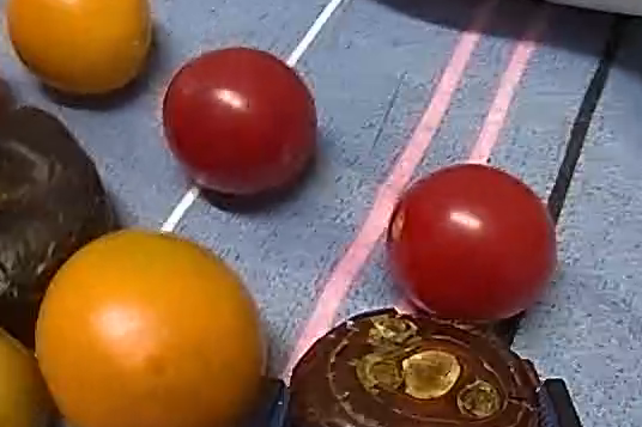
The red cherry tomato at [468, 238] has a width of 2.9 centimetres.
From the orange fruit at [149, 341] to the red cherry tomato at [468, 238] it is 5.4 centimetres.
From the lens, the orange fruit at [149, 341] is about 9.9 centimetres away.
